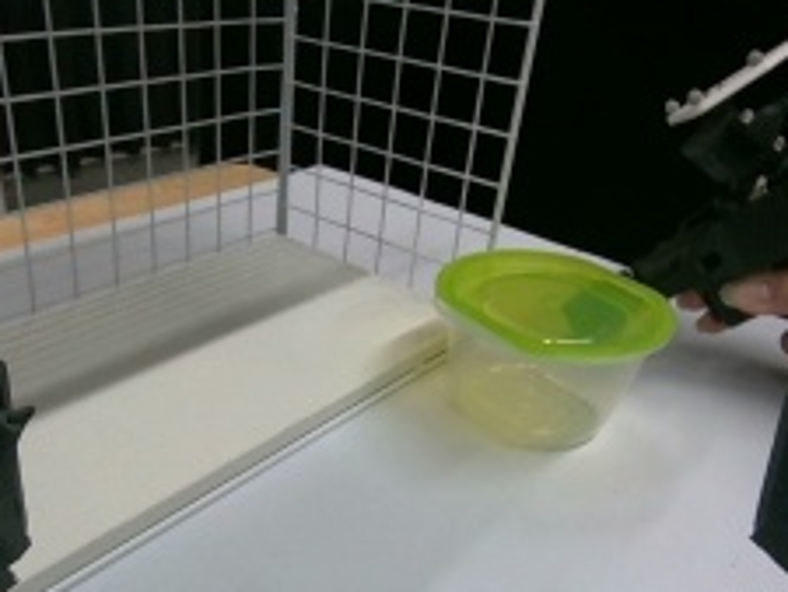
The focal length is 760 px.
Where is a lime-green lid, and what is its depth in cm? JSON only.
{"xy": [551, 303], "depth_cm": 38.1}
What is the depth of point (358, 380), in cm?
36.3
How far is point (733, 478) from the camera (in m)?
0.34
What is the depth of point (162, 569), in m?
0.27
